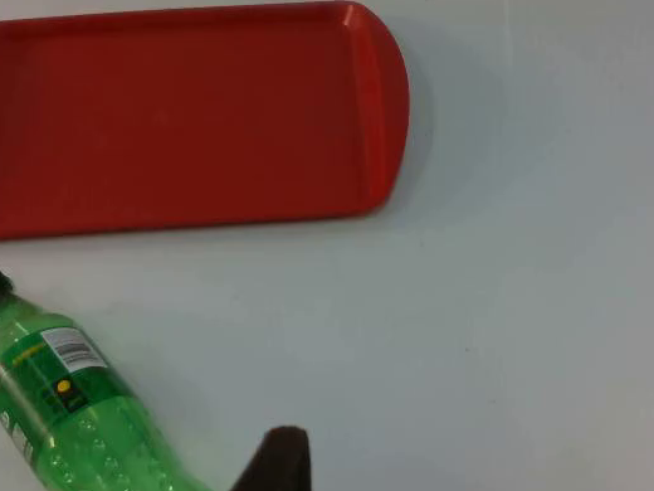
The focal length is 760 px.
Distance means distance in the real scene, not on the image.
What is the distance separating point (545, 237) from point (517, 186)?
5.0cm

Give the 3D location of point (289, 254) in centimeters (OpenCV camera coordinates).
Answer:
(-2.5, 0.6, 50.9)

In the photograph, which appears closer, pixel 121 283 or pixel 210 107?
pixel 121 283

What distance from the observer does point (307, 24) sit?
67.6 centimetres

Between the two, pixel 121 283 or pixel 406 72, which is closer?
pixel 121 283

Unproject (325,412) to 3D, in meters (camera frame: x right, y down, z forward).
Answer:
(-0.001, 0.094, 0.430)

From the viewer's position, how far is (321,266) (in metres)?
0.501

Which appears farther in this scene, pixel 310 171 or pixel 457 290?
pixel 310 171

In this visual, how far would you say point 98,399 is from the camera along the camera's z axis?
0.381 meters

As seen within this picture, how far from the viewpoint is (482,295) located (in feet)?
1.567

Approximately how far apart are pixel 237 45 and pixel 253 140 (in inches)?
4.86

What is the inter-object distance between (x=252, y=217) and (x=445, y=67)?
8.89 inches

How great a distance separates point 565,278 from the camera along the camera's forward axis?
0.482 meters

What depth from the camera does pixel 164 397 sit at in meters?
0.443

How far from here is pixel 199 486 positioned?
383 mm

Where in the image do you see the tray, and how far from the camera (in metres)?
(170, 115), 0.607 metres

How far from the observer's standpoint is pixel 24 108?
621 millimetres

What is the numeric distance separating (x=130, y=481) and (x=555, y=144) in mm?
379
